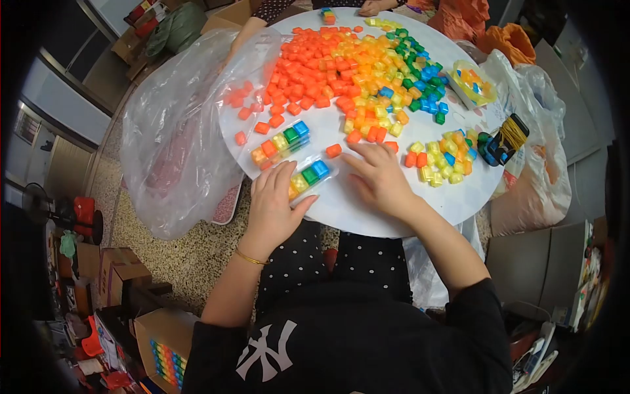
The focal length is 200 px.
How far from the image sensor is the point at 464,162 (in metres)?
0.34

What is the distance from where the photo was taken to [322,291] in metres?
0.38

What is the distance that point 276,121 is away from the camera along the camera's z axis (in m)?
0.40

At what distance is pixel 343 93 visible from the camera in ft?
1.27

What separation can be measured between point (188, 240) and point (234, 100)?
0.93 m

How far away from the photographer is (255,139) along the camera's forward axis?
1.300ft

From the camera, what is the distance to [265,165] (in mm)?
365

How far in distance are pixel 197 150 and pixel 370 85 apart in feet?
1.33

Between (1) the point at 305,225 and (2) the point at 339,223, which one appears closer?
(2) the point at 339,223

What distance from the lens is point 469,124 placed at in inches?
14.72

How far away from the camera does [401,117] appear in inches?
14.74

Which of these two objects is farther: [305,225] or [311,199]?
[305,225]

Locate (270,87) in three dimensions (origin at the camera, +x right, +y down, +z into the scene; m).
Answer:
(-0.101, -0.245, 0.418)

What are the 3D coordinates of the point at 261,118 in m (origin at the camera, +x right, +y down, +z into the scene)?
(-0.113, -0.159, 0.404)

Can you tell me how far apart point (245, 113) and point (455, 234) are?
477 millimetres

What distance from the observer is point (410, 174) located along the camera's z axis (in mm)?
357

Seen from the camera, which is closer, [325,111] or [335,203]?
[335,203]

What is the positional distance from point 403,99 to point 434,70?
0.20 metres

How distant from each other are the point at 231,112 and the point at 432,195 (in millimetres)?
477

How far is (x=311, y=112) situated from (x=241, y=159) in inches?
6.90

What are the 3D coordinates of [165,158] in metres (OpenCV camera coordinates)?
(-0.489, -0.112, 0.525)
